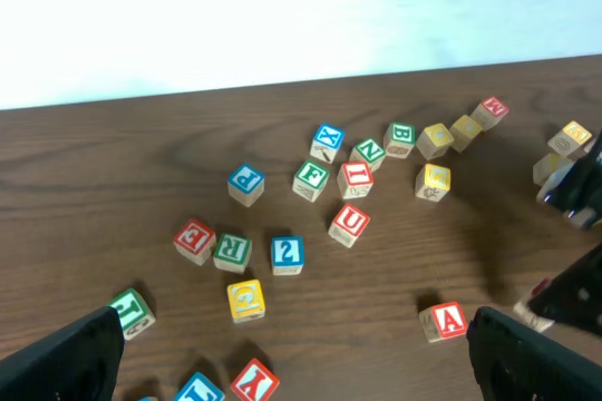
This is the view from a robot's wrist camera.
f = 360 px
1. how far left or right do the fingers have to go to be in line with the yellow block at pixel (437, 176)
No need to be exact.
right by 17 centimetres
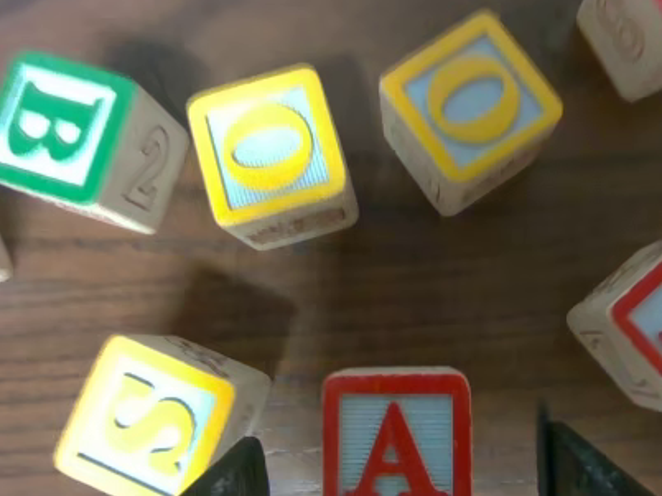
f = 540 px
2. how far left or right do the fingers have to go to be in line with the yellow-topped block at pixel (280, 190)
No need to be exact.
left by 2 centimetres
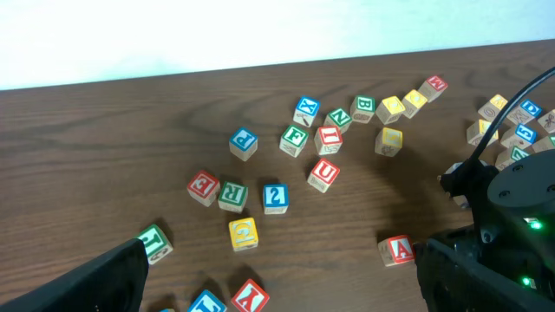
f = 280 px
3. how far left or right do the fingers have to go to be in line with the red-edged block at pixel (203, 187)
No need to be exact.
left by 9 centimetres
